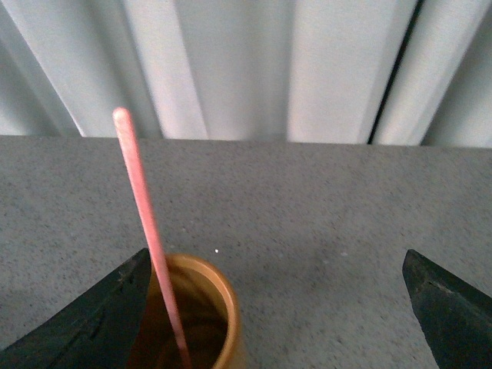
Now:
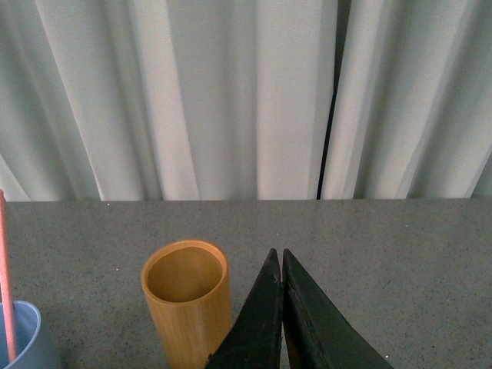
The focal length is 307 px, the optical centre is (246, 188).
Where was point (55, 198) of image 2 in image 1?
[23, 133]
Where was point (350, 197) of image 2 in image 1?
[417, 145]
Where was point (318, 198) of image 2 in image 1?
[370, 144]
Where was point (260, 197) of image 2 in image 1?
[290, 140]
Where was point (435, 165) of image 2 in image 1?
out of view
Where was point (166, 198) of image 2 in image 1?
[164, 137]
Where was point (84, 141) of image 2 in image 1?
[37, 53]
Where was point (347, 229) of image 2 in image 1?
[412, 197]
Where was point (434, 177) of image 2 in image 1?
out of view
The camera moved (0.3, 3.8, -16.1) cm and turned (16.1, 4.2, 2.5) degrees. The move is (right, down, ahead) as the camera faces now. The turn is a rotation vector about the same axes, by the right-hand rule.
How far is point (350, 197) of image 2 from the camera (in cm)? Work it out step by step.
Match in image 1: (417, 145)
Lens distortion: small
Corrected for the turn = (417, 145) rotated by (-16.1, -4.2, -2.5) degrees = (388, 225)
Disparity in x = 388 - 350 = 38 px
Pixels from centre = 388 - 246 = 142 px
Depth = (focal length * move right - pixels from centre * move ahead) / disparity = (307 * 0.3 - 142 * (-16.1)) / 38 = (92.1 - (-2286.2)) / 38 = 2378.3 / 38 = 62.6 cm
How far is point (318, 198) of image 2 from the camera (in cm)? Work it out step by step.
Match in image 1: (370, 144)
Lens distortion: small
Corrected for the turn = (370, 144) rotated by (-16.1, -4.2, -2.5) degrees = (344, 226)
Disparity in y = 226 - 198 = 28 px
Pixels from centre = 226 - 188 = 38 px
Depth = (focal length * move down - pixels from centre * move ahead) / disparity = (307 * 3.8 - 38 * (-16.1)) / 28 = (1166.6 - (-611.8)) / 28 = 1778.4 / 28 = 63.5 cm
